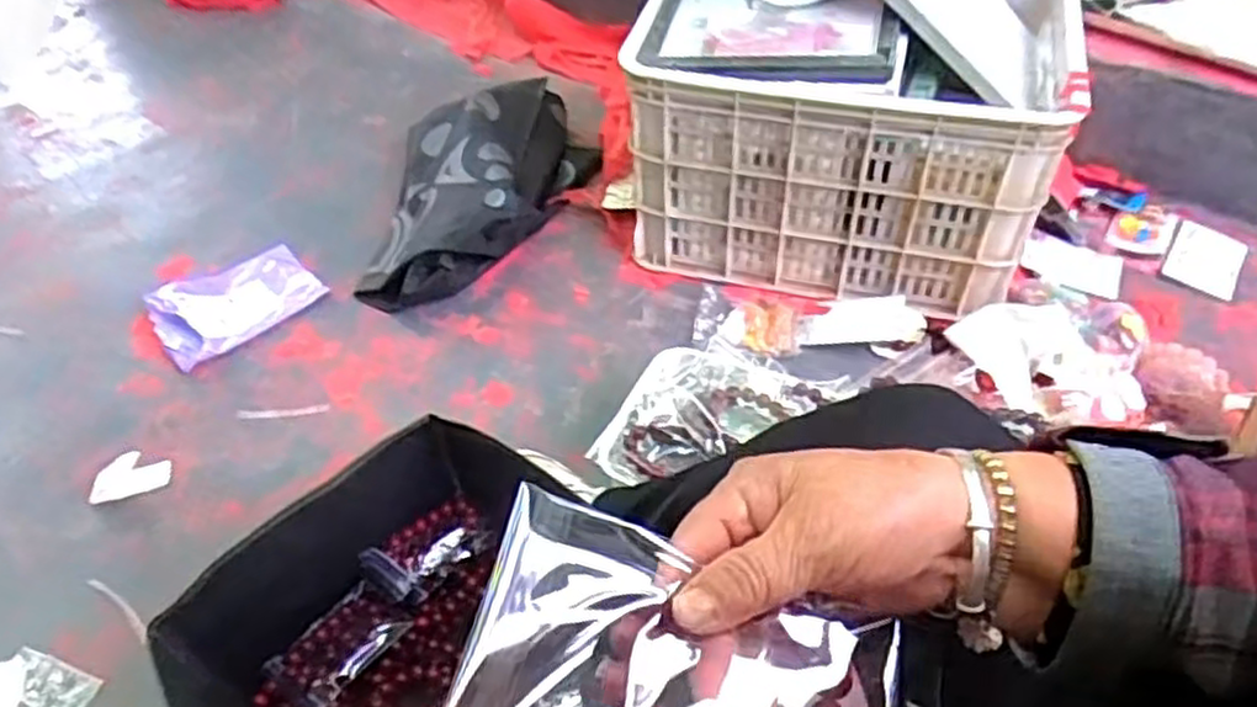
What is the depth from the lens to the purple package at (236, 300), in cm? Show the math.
Edge pixels: (164, 349), (313, 272)
Actual size across the line of sight ≈ 22.6 cm
Apparent size = √((313 − 164)² + (349 − 272)²) = 168 px
Focal length ≈ 870 px
Distance from the camera = focal length × actual size ÷ apparent size = 870 × 22.6 ÷ 168 = 117.0 cm
